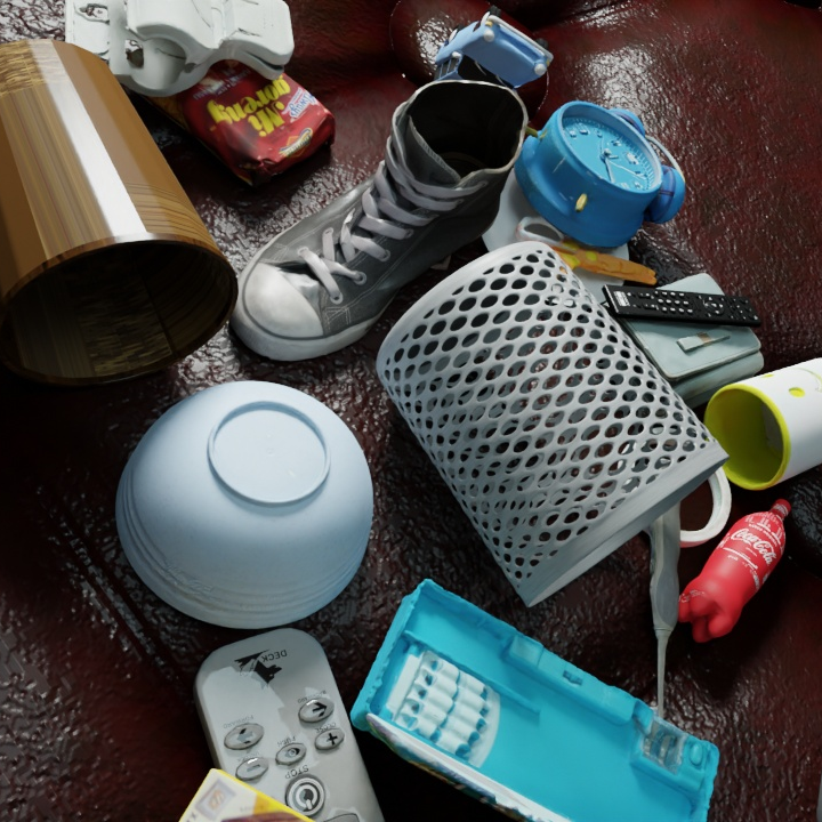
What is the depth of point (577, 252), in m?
0.83
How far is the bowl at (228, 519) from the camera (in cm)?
60.1
